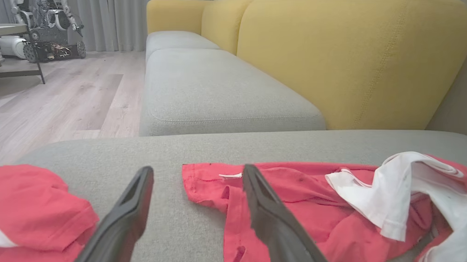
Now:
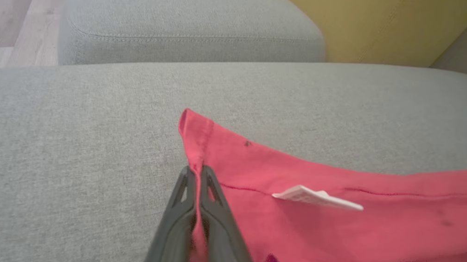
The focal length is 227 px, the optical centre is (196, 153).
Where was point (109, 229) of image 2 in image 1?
[178, 192]
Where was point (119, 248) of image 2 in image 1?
[182, 198]
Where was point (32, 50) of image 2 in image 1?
[112, 131]
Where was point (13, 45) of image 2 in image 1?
[100, 128]
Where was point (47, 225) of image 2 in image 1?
[154, 189]
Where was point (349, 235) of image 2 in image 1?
[278, 193]
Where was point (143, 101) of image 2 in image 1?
[192, 150]
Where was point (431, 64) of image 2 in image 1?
[426, 127]
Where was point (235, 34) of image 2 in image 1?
[251, 116]
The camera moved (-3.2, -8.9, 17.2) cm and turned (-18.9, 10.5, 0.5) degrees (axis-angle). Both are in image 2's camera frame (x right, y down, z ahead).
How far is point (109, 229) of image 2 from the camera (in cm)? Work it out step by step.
In image 1: (178, 192)
Lens distortion: small
Corrected for the turn = (178, 192) rotated by (18.9, -10.5, -0.5) degrees = (135, 117)
Disparity in y = 117 − 229 = -112 px
Pixels from centre = 117 − 153 = -36 px
Depth = (focal length × move down − pixels from centre × move ahead) / disparity = (227 × (-8.9) − (-36) × 17.2) / (-112) = (-2020.3 − (-619.2)) / (-112) = -1401.1 / (-112) = 12.5 cm
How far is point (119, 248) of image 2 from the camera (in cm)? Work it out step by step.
In image 1: (182, 198)
Lens distortion: small
Corrected for the turn = (182, 198) rotated by (18.9, -10.5, -0.5) degrees = (139, 123)
Disparity in y = 123 − 248 = -125 px
Pixels from centre = 123 − 153 = -30 px
Depth = (focal length × move down − pixels from centre × move ahead) / disparity = (227 × (-8.9) − (-30) × 17.2) / (-125) = (-2020.3 − (-516)) / (-125) = -1504.3 / (-125) = 12.0 cm
